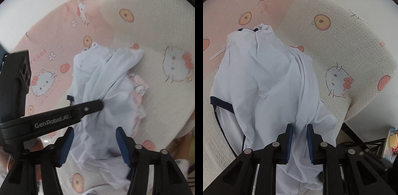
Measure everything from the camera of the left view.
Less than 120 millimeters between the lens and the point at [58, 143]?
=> Yep.
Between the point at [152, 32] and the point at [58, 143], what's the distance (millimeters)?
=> They're about 353 millimeters apart.
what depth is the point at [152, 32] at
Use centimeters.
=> 20.1 centimeters.
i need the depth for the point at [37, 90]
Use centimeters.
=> Depth: 50.1 centimeters.
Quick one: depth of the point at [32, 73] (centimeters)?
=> It's roughly 48.2 centimeters from the lens.
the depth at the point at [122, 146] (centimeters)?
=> Somewhere near 8.7 centimeters.
